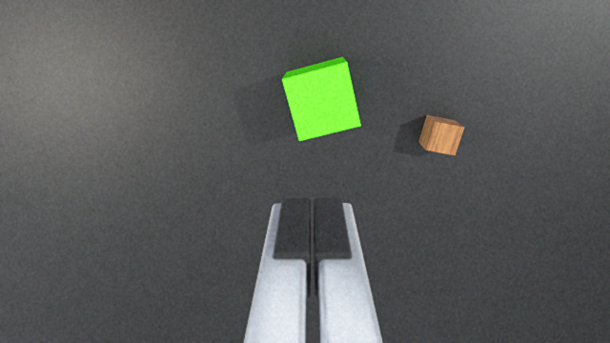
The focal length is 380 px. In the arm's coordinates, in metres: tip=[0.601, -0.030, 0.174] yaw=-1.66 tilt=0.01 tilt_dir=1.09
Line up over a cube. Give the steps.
Cube: pixel (321, 98)
Going straight down, the gripper lands at: (313, 101)
Error right in the picture ≈ 0.006 m
Error up in the picture ≈ 0.002 m
Picture right, in the arm's axes = (cos(yaw), sin(yaw)) = (cos(-1.66), sin(-1.66)) = (-0.089, -0.996)
Picture up, in the arm's axes = (-sin(yaw), cos(yaw)) = (0.996, -0.089)
Move = error right × picture right + error up × picture up = 0.006 × (-0.089, -0.996) + 0.002 × (0.996, -0.089) = (0.001, -0.006) m
Goal = tip + move = (0.601, -0.030) + (0.001, -0.006) = (0.602, -0.036) m
Length of the move = √(0.001² + (-0.006)²) = 0.006 m
Lined up already (within 0.02 m)? 0.006 < 0.02, so yes
